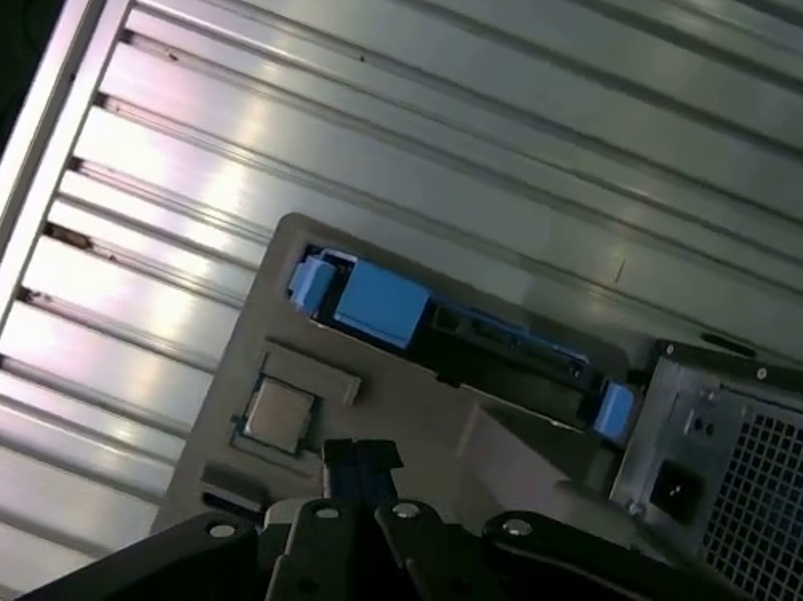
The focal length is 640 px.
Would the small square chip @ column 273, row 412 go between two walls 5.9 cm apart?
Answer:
yep
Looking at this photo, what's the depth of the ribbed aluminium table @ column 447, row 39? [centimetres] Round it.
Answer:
Its depth is about 38 cm.
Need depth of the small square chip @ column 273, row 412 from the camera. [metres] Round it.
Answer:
Close to 0.35 m.
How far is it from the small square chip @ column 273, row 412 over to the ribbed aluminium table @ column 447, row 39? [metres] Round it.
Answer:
Roughly 0.24 m in a straight line.
